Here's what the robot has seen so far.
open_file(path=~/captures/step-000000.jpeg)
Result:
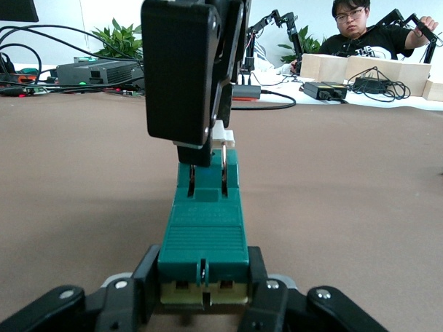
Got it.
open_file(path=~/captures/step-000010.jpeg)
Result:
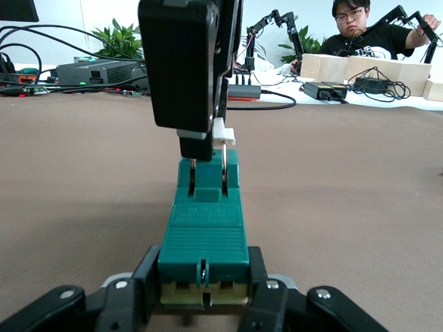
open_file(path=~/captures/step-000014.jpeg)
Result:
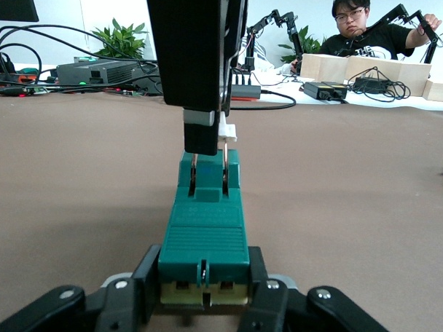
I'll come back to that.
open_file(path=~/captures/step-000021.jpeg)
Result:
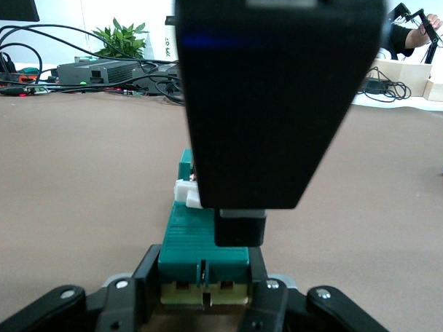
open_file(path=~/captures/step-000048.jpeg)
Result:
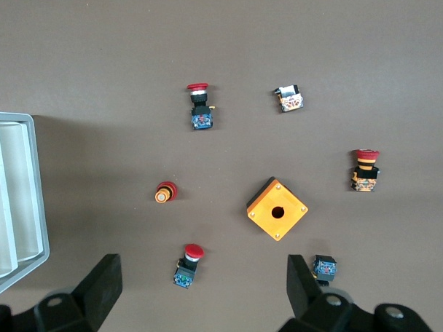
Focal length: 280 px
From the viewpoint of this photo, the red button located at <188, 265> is 53.2 cm away.
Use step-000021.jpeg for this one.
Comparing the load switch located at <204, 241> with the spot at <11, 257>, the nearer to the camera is the load switch located at <204, 241>.
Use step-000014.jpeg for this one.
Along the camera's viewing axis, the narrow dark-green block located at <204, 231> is 15.0 cm out.
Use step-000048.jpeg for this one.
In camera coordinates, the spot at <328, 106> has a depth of 50.4 cm.
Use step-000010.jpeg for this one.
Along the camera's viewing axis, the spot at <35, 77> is 71.6 cm out.
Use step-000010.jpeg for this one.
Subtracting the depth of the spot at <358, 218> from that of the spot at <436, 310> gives -7.5 cm.
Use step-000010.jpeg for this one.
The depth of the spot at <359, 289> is 15.3 cm.
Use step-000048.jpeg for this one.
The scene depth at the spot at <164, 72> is 50.6 cm.
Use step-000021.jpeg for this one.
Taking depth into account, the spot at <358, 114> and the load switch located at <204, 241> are 50.5 cm apart.
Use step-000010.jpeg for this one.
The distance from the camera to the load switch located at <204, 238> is 14.5 cm.
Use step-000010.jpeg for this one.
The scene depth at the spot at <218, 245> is 14.0 cm.
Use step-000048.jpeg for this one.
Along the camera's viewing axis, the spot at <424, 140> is 50.7 cm out.
